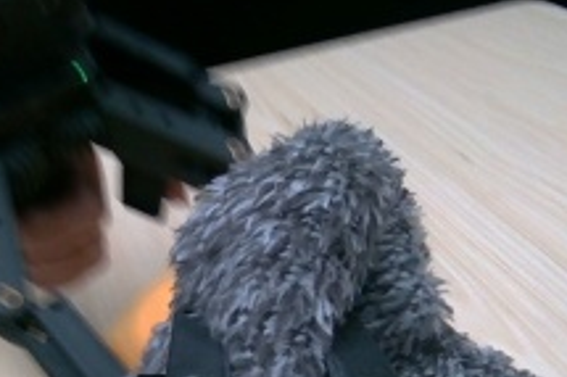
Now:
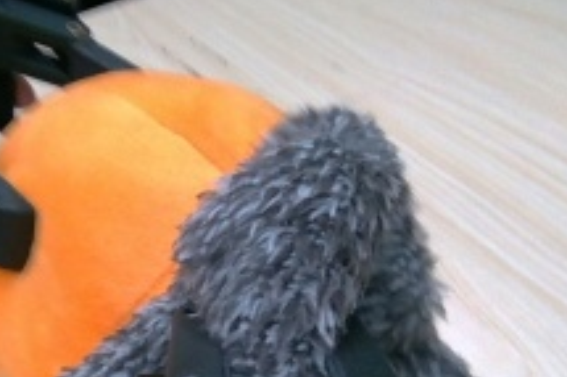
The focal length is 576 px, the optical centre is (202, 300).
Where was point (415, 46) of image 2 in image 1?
[549, 144]
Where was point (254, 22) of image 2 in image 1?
[377, 102]
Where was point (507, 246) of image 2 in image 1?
out of view
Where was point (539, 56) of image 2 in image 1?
out of view
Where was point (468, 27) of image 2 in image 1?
out of view
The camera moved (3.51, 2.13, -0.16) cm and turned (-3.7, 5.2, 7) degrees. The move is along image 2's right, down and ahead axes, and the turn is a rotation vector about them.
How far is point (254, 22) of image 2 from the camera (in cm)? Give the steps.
Match in image 1: (377, 102)
Lens distortion: small
With the camera's turn undone = (377, 102) rotated by (3.7, -5.2, -7) degrees = (298, 47)
Shift in x = 298 − 254 = 44 px
Pixels from centre = 298 − 202 = 96 px
Depth = (focal length × move right − pixels from centre × move ahead) / shift = (576 × 3.51 − 96 × (-0.16)) / 44 = (2021.76 − (-15.36)) / 44 = 2037.12 / 44 = 46.3 cm
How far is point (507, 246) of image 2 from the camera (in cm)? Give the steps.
Match in image 1: out of view, so can't triangulate
Estimated depth ≈ 26.4 cm
